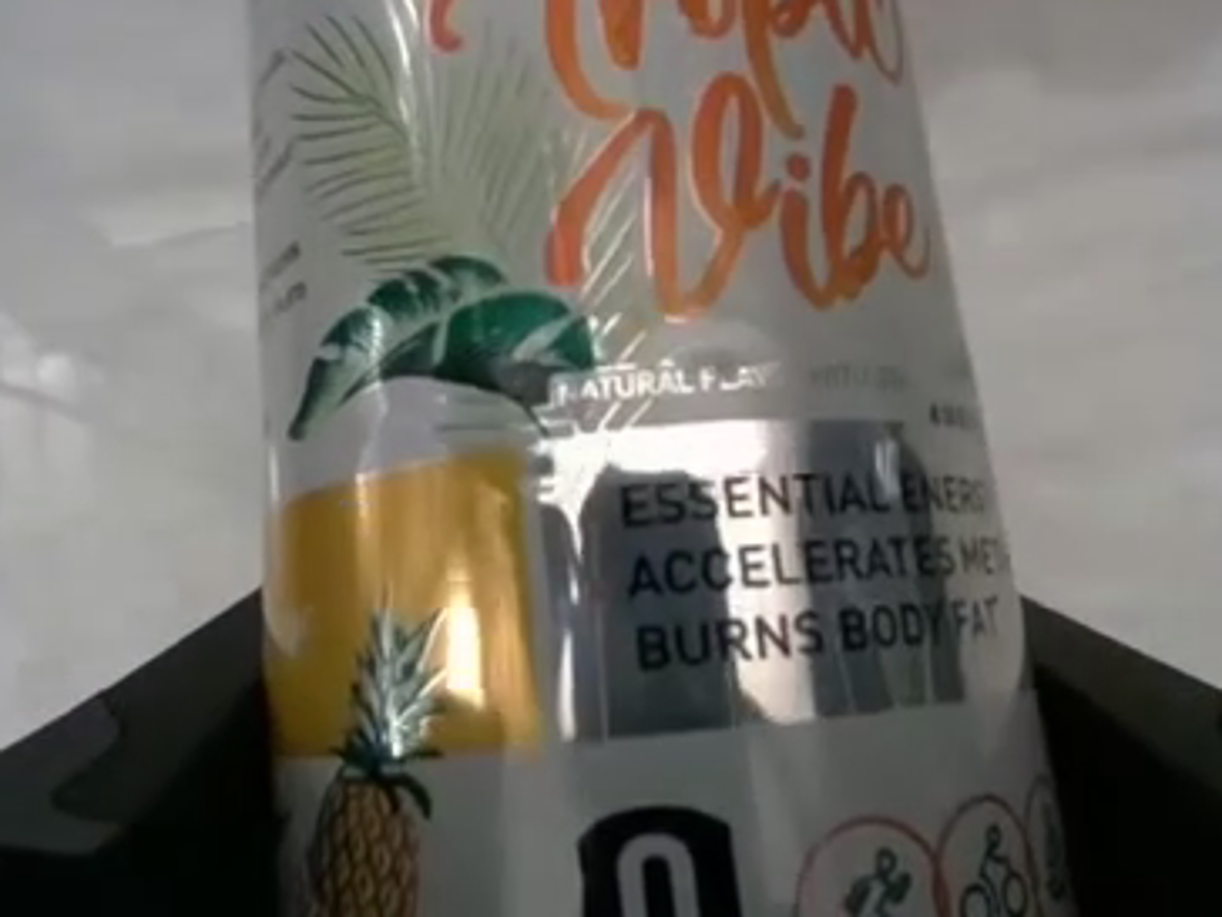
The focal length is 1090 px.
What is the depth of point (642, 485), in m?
0.07
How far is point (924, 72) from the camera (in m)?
0.14
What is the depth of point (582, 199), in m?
0.07
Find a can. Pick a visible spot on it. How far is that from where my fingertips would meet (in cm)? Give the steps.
Where the fingertips would meet: pixel (611, 607), depth ≈ 11.0 cm
Can: pixel (602, 307), depth ≈ 6.9 cm
Ahead = object depth − fingertip depth = 6.9 − 11.0 = -4.1 cm
Right of the fingertips ≈ -0.4 cm
Down from the fingertips ≈ -2.6 cm
Distance = √(ahead² + right² + down²) = √((-4.1)² + (-0.4)² + (-2.6)²) = 4.9 cm
